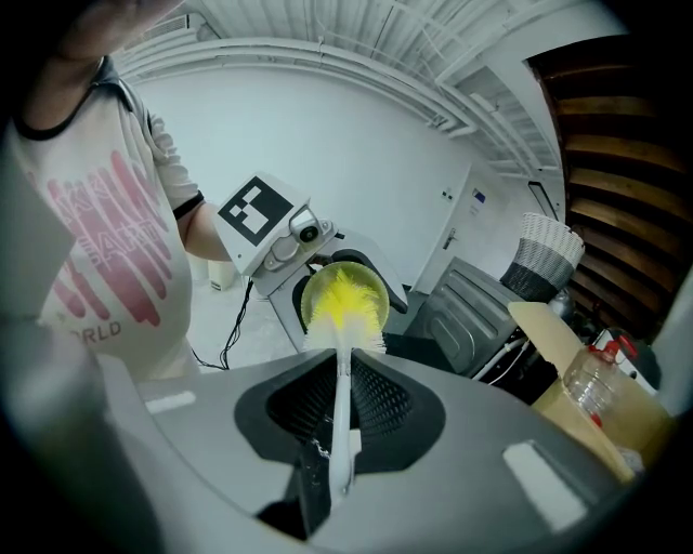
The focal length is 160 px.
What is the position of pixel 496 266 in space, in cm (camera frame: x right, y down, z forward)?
(272.8, -7.5, 237.5)

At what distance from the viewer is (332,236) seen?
0.169 m

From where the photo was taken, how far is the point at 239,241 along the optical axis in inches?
5.00

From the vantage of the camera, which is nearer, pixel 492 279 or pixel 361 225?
pixel 492 279

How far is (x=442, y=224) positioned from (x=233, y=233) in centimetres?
250.2

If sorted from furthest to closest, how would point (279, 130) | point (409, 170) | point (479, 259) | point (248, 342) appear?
point (479, 259) > point (409, 170) > point (279, 130) > point (248, 342)

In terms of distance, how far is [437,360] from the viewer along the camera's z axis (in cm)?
48.0

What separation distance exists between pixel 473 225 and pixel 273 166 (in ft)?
9.324

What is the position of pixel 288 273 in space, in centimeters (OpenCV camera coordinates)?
(-5.8, 0.2, 15.5)

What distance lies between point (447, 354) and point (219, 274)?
1.993 metres

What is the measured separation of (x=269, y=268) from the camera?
0.150 metres

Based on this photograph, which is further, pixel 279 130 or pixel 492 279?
pixel 279 130

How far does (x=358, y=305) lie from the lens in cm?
13.9

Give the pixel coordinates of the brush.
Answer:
(340, 379)

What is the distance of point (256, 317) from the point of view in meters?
1.359

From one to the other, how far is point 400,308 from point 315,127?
2.065 metres

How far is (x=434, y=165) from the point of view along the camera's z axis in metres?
1.720

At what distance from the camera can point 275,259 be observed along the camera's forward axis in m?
0.149
